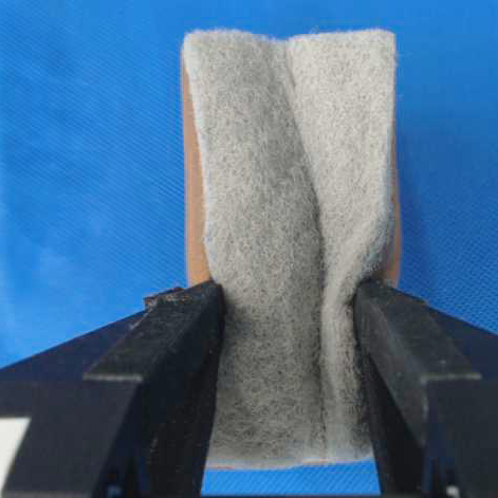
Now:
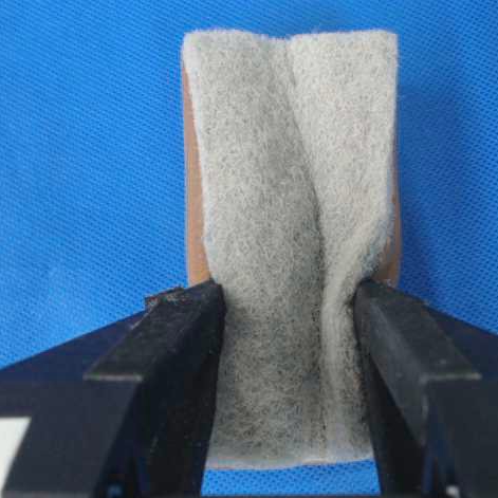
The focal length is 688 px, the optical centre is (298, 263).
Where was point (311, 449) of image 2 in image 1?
moved
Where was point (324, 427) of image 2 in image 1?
moved
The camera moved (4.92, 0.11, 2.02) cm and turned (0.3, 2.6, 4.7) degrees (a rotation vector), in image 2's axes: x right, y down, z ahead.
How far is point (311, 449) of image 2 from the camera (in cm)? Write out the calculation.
Match in image 1: it moved, so can't triangulate
Depth ≈ 15.5 cm
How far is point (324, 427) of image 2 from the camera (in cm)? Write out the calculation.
Match in image 1: it moved, so can't triangulate
Depth ≈ 15.6 cm
